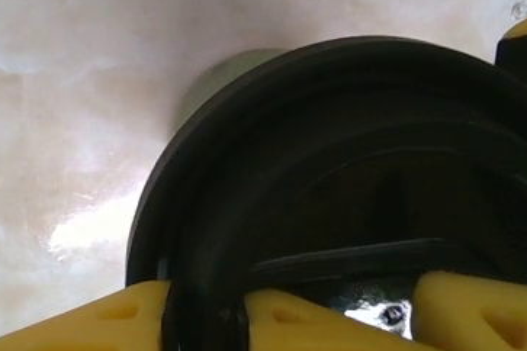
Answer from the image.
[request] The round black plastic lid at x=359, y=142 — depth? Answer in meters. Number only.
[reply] 0.083
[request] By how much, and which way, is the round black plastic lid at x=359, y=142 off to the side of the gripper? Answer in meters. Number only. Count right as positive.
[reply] 0.022
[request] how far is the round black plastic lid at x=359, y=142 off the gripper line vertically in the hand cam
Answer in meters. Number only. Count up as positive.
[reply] 0.031
